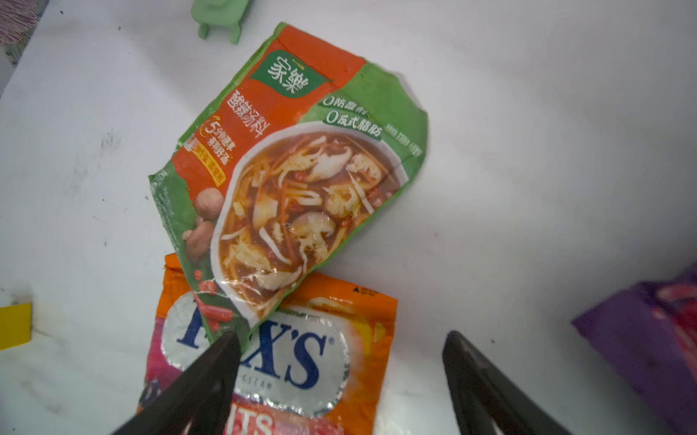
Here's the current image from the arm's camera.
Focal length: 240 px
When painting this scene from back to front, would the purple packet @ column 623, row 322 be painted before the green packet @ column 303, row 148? no
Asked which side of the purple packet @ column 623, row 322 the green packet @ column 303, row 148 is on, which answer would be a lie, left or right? right
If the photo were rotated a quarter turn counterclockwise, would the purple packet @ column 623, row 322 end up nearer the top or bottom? top
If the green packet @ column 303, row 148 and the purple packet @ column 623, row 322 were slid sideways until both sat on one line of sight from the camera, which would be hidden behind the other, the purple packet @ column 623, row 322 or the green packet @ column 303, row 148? the green packet
